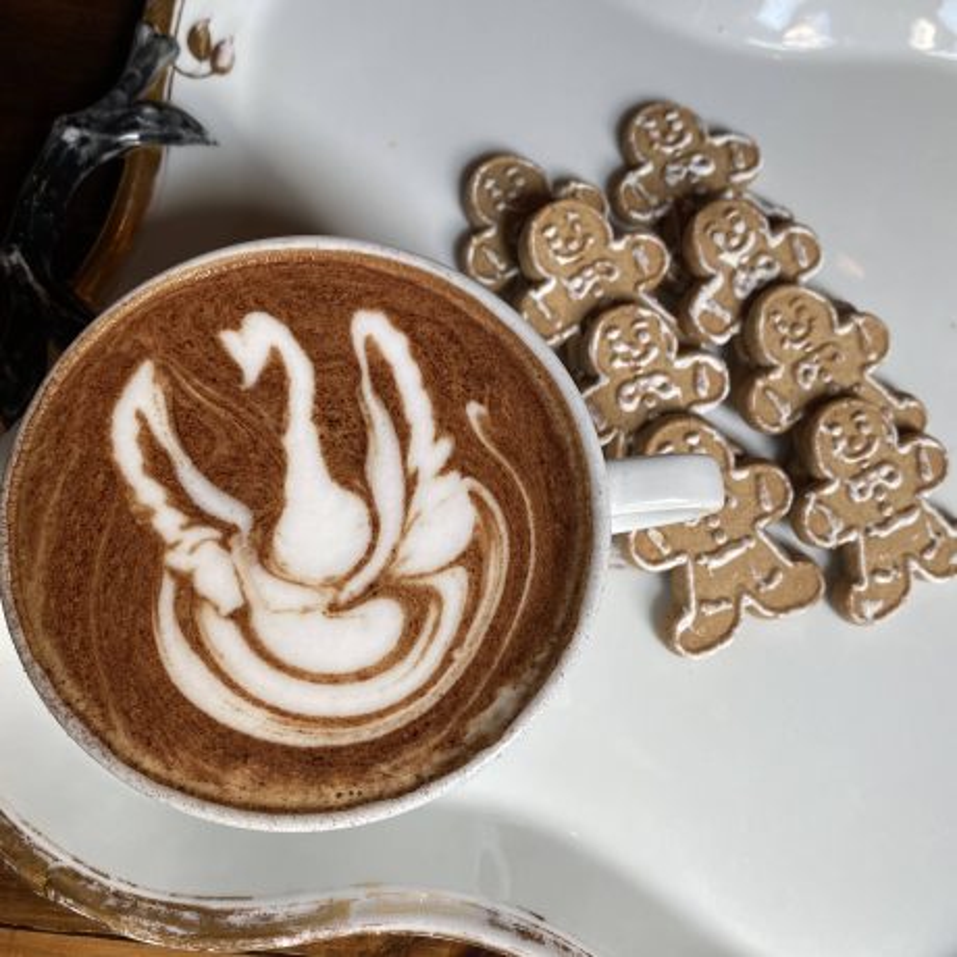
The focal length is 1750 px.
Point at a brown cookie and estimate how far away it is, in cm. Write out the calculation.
Position in the image: (722, 544)
Endpoints: (700, 419), (731, 637)
Span in pixels = sqrt((731 - 700)^2 + (637 - 419)^2) = 220 px
Actual span ≈ 4.2 cm
Depth = focal length * actual span / span in pixels = 1750 * 4.2 / 220 = 33.4 cm
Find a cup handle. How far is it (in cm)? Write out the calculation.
Position in the image: (662, 489)
Endpoints: (608, 498), (722, 481)
Span in pixels = sqrt((722 - 608)^2 + (498 - 481)^2) = 115 px
Actual span ≈ 1.9 cm
Depth = focal length * actual span / span in pixels = 1750 * 1.9 / 115 = 28.9 cm
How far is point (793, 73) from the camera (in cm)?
35.0
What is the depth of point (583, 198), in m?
0.340
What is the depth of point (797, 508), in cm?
34.1
